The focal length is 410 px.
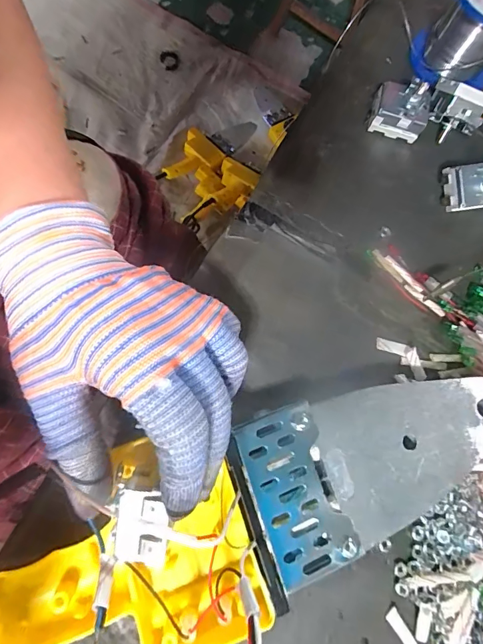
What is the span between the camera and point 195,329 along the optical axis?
0.194 metres

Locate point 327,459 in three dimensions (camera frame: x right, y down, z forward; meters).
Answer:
(0.046, 0.070, 0.226)

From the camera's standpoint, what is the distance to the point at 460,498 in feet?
0.811

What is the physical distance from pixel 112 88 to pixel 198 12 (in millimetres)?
419

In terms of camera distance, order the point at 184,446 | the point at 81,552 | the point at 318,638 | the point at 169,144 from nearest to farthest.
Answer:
the point at 184,446, the point at 81,552, the point at 318,638, the point at 169,144

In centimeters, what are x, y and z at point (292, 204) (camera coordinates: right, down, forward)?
(3.6, -8.3, 27.0)

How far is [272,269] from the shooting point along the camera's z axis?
262mm

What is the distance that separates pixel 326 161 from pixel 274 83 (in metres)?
1.077

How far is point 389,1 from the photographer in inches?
12.36

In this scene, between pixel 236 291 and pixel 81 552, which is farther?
pixel 236 291

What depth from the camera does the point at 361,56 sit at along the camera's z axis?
0.297 meters

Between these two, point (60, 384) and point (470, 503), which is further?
point (470, 503)

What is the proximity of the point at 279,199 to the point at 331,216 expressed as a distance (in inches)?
1.51

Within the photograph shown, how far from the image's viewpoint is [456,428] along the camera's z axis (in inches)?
9.32

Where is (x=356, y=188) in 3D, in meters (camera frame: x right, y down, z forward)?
(0.083, -0.097, 0.278)

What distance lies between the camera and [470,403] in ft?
0.791

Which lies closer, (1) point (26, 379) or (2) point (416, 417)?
(1) point (26, 379)

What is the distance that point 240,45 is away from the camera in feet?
3.963

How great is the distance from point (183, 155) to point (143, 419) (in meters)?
1.021

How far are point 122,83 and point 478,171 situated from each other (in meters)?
1.148

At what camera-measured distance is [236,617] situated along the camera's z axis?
0.707 ft

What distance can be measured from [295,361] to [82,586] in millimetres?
153

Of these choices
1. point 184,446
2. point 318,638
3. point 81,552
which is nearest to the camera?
point 184,446
